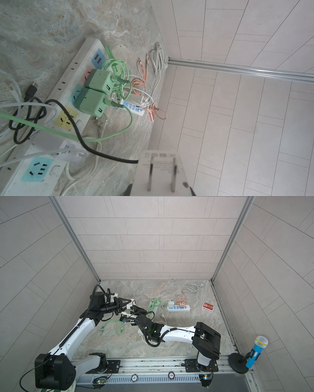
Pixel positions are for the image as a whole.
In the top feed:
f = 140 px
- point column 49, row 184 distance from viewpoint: 8.8 in.
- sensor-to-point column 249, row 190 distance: 26.9 in.
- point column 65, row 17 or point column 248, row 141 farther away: Point column 248, row 141.
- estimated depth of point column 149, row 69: 24.6 in.
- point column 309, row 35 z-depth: 20.8 in.
